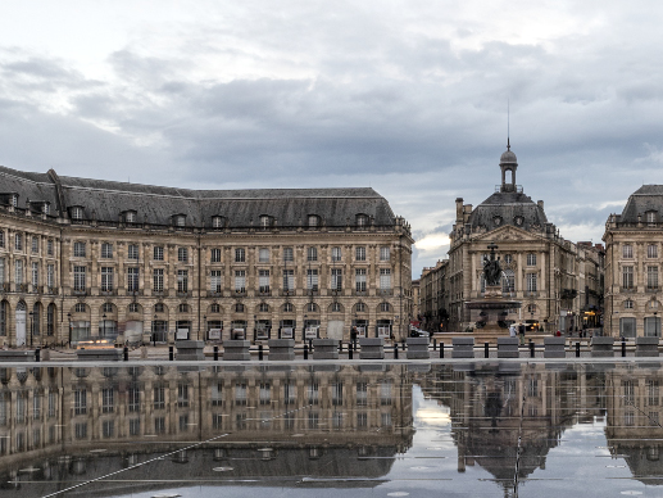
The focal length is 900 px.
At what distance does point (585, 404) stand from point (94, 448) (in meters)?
9.40

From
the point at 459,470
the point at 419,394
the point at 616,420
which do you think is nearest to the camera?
the point at 459,470

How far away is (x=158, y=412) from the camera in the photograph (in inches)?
697

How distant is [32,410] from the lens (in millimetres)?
18793

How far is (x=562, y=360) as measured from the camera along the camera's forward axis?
3819cm

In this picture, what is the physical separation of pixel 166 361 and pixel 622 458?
34.9m

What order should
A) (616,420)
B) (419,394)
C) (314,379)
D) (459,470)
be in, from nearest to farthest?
(459,470) < (616,420) < (419,394) < (314,379)

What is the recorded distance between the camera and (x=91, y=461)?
1175 centimetres

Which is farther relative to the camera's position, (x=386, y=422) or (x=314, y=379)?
(x=314, y=379)

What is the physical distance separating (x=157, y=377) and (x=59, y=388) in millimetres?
4225

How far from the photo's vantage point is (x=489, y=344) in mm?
51816

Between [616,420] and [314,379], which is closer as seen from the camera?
[616,420]

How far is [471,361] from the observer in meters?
37.9

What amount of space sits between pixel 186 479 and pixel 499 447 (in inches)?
165

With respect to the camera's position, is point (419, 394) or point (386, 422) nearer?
point (386, 422)

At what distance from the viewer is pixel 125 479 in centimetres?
1031

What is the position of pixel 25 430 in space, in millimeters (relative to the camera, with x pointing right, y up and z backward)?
(-4737, -2913, -15212)

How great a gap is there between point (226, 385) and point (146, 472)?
14.5 metres

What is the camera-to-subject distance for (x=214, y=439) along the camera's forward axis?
44.3 ft

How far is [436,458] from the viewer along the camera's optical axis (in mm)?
11017

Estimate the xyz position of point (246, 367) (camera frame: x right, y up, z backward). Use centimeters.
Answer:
(-314, -463, -3579)

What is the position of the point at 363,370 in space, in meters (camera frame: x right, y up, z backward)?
(1.23, -4.45, -33.10)

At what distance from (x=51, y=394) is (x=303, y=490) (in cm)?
1524
